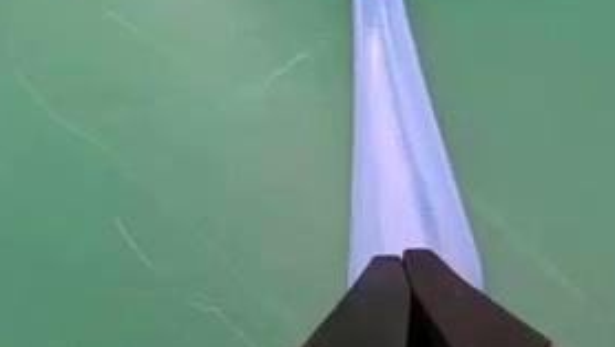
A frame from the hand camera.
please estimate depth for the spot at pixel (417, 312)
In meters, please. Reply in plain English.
The spot at pixel (417, 312) sits 0.086 m from the camera.
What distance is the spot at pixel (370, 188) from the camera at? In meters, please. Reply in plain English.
The spot at pixel (370, 188) sits 0.102 m from the camera.
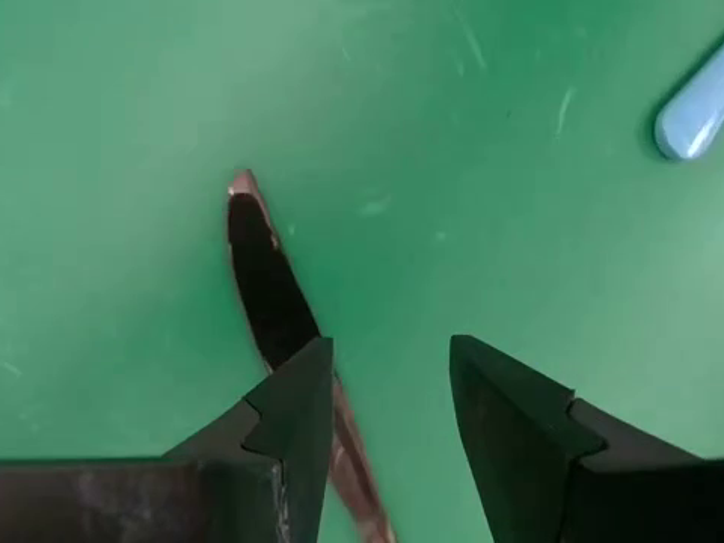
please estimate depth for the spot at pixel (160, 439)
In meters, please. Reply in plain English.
The spot at pixel (160, 439) sits 0.147 m from the camera.
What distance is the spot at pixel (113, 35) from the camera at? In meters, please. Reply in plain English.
The spot at pixel (113, 35) sits 0.134 m from the camera.
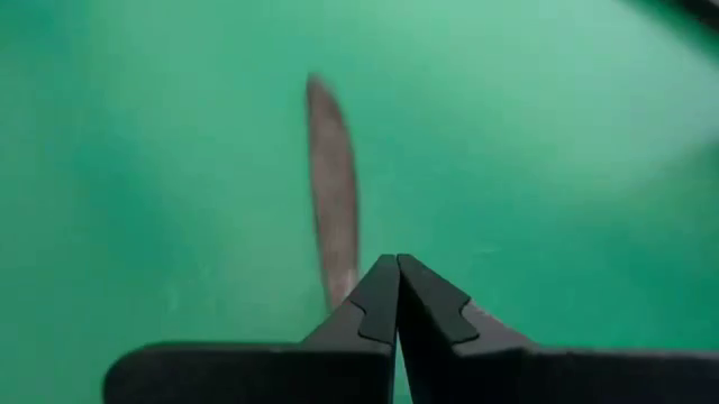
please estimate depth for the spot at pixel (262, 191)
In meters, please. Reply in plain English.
The spot at pixel (262, 191) sits 0.150 m from the camera.
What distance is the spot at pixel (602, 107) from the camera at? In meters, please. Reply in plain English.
The spot at pixel (602, 107) sits 0.215 m from the camera.
